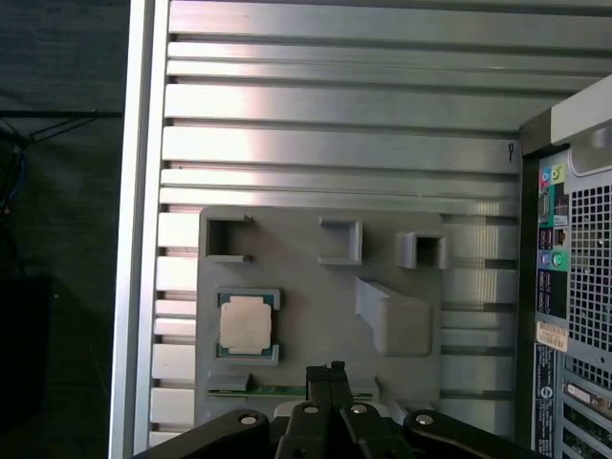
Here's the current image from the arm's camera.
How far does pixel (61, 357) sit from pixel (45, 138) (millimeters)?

683 mm

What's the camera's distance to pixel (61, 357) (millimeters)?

1198 mm

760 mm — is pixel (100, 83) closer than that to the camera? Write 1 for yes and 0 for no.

0

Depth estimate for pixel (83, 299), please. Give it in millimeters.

1206 mm

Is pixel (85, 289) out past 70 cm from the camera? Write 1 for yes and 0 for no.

1

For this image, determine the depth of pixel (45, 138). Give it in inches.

44.0 in

